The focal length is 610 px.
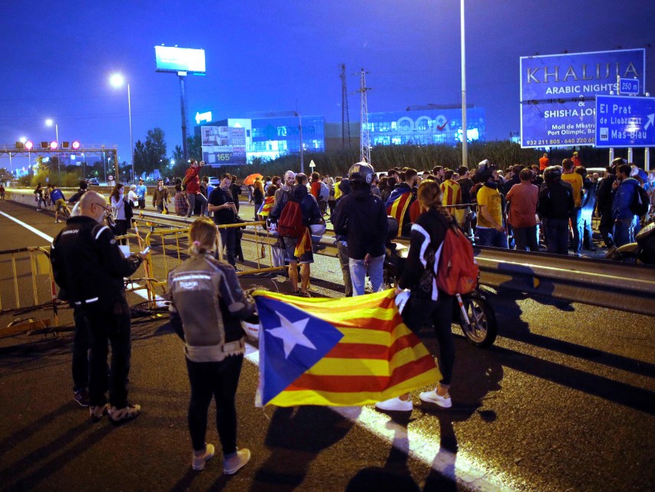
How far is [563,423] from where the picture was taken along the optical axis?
4.64 m

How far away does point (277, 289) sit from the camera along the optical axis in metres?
10.3

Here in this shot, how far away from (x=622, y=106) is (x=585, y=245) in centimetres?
989

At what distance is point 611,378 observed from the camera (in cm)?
555

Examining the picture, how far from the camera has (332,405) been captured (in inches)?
179

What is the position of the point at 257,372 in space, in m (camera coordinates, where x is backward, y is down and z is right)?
(-6.20, 1.29, -0.71)

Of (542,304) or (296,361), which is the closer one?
(296,361)

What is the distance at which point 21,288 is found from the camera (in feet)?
38.2

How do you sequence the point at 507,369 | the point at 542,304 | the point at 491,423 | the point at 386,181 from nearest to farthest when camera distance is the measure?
the point at 491,423 → the point at 507,369 → the point at 542,304 → the point at 386,181

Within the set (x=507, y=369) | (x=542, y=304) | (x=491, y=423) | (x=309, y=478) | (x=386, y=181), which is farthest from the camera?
(x=386, y=181)

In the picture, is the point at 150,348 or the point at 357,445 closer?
the point at 357,445

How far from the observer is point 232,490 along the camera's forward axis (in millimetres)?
3918

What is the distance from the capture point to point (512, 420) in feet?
15.6

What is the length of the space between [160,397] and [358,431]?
198cm

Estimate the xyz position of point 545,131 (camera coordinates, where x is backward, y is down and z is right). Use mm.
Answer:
(-27990, -5295, 10060)

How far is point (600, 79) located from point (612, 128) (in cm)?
737

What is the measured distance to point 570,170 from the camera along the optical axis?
515 inches

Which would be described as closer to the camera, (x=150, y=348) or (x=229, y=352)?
(x=229, y=352)

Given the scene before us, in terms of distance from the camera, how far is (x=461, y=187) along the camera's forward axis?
13.0 m

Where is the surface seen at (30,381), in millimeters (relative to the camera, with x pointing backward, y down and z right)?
(-6197, 1378, -3020)

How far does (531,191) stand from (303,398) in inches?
291

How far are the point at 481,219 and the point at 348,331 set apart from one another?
6727 mm

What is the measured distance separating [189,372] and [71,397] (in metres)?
2.29
